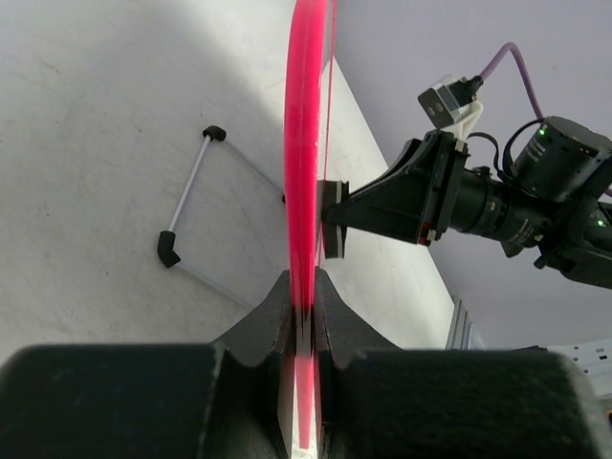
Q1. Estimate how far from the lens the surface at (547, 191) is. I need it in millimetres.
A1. ~316mm

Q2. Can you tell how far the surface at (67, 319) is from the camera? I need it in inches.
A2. ~7.8in

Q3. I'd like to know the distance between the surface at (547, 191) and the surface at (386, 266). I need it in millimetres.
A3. ~297mm

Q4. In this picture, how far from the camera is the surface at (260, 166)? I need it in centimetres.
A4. ~39.6cm

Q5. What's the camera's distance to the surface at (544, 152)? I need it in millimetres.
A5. ~307mm

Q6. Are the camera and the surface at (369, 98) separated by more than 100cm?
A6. no

